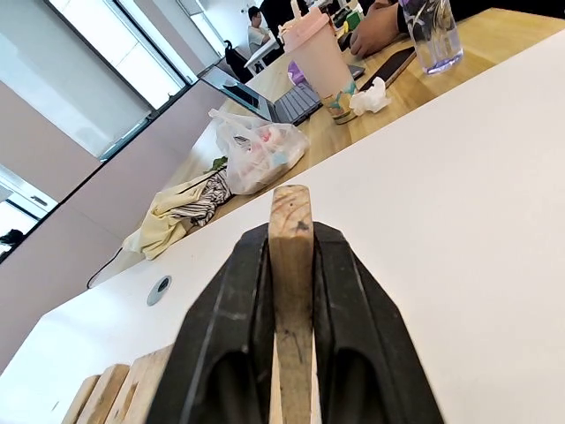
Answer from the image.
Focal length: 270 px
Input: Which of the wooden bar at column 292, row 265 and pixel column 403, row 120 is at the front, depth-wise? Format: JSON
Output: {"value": "wooden bar at column 292, row 265"}
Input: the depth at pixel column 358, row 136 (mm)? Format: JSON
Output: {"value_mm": 447}
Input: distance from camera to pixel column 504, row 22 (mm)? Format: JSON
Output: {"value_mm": 404}
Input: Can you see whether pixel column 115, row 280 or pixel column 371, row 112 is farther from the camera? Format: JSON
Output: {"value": "pixel column 115, row 280"}
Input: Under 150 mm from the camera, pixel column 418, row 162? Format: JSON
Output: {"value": false}
